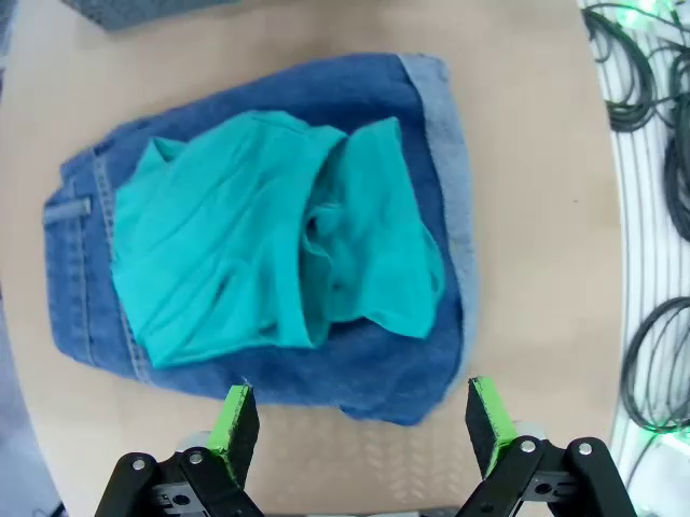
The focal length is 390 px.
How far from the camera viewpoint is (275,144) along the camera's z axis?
8.84 inches

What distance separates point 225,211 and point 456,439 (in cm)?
25.1

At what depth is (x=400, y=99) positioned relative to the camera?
8.99 inches

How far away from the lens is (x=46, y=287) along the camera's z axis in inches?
10.09

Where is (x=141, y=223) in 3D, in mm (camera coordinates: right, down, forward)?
(-131, -24, 230)

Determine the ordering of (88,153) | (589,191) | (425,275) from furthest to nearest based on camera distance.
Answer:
(589,191)
(88,153)
(425,275)

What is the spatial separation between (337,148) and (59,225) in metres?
0.23

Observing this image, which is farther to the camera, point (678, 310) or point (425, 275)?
point (678, 310)

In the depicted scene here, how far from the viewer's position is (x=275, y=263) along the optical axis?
0.656 feet

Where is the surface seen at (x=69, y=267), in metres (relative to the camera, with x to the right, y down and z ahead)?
(-0.216, 0.006, 0.255)

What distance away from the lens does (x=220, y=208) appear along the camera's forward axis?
22.3 cm

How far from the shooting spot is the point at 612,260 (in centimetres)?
28.4

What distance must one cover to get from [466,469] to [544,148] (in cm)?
27.7

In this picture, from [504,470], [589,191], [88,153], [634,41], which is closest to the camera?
[504,470]

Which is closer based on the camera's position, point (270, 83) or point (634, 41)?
point (270, 83)

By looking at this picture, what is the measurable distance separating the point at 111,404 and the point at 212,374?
135mm

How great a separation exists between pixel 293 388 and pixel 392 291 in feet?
0.28

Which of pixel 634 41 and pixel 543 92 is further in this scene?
pixel 634 41

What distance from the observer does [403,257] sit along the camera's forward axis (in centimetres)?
20.9

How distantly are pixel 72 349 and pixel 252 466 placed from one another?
18.0cm

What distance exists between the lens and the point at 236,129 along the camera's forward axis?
0.23m

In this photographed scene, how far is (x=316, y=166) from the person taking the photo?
0.669 ft

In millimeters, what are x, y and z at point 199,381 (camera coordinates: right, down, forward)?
(-102, 86, 254)
